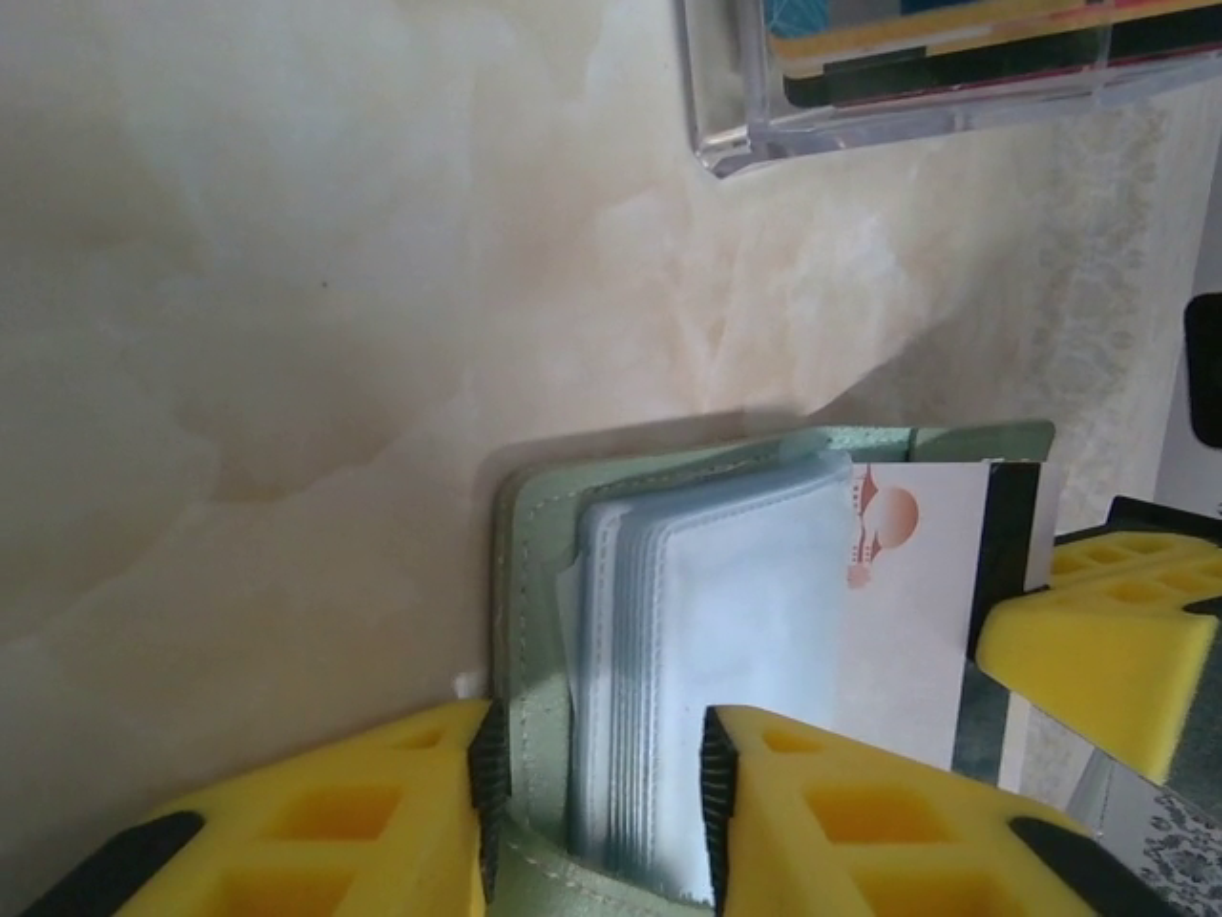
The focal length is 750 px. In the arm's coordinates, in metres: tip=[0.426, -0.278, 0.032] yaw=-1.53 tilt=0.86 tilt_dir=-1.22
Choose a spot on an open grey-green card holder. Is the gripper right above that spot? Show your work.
Open grey-green card holder: pixel (520, 574)
Where the gripper would land: (539, 705)
Error right in the image ~ -0.002 m
Error up in the image ~ 0.019 m
Image right, in the arm's axes = (cos(yaw), sin(yaw)) = (cos(-1.53), sin(-1.53)) = (0.041, -0.999)
Image up, in the arm's axes = (-sin(yaw), cos(yaw)) = (0.999, 0.041)
Move = error right * image right + error up * image up = -0.002 * (0.041, -0.999) + 0.019 * (0.999, 0.041) = (0.019, 0.003) m
Target = tip + move = (0.426, -0.278) + (0.019, 0.003) = (0.445, -0.275) m
Length of the move = sqrt(0.019**2 + 0.003**2) = 0.019 m
Lined up (within 0.02 m)? 0.019 < 0.02, so yes
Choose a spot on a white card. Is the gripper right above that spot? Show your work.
White card: pixel (936, 631)
Where the gripper would land: (539, 705)
Error right in the image ~ 0.095 m
Error up in the image ~ -0.016 m (measured parallel to the ground, though from here the point appears above the landing spot)
Image right, in the arm's axes = (cos(yaw), sin(yaw)) = (cos(-1.53), sin(-1.53)) = (0.041, -0.999)
Image up, in the arm's axes = (-sin(yaw), cos(yaw)) = (0.999, 0.041)
Move = error right * image right + error up * image up = 0.095 * (0.041, -0.999) + (-0.016) * (0.999, 0.041) = (-0.012, -0.096) m
Target = tip + move = (0.426, -0.278) + (-0.012, -0.096) = (0.414, -0.374) m
Length of the move = sqrt((-0.012)**2 + (-0.096)**2) = 0.097 m
Lined up (within 0.02 m)? 0.097 >= 0.02, so no
